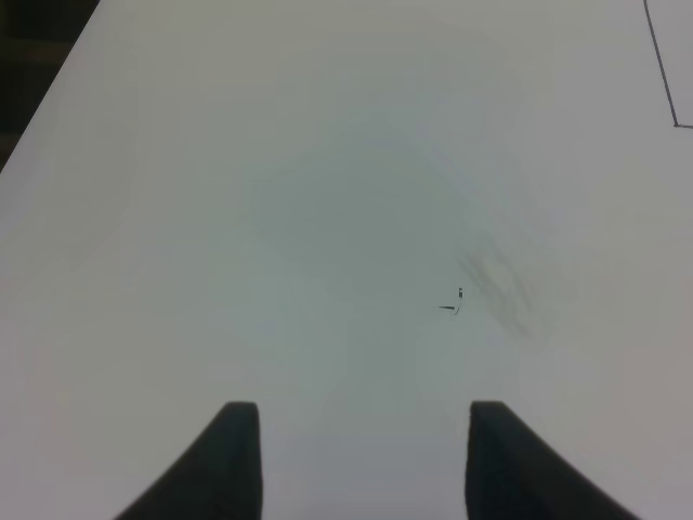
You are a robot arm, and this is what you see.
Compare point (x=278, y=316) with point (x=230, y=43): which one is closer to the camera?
point (x=278, y=316)
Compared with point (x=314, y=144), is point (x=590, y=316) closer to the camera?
yes
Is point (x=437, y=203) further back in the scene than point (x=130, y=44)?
no
